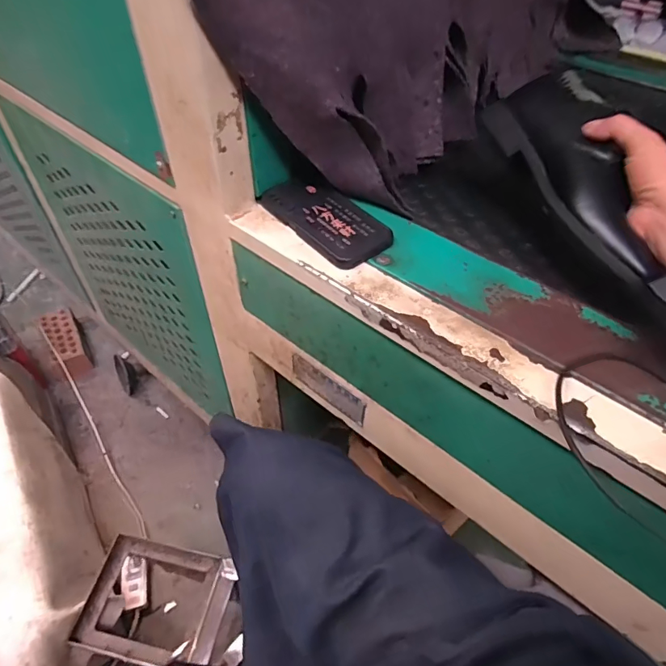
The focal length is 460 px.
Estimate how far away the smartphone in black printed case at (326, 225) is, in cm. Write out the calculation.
Opposite edges: (281, 183), (374, 256)
True size ≈ 13.9 cm
Size in pixels = √((374 − 281)² + (256 − 183)²) = 118 px
Distance from the camera = focal length × true size ÷ size in pixels = 460 × 13.9 ÷ 118 = 54.2 cm
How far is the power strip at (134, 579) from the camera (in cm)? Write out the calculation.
Opposite edges: (134, 555), (133, 609)
True size ≈ 12.7 cm
Size in pixels = √((134 − 133)² + (609 − 555)²) = 54 px
Distance from the camera = focal length × true size ÷ size in pixels = 460 × 12.7 ÷ 54 = 108.2 cm
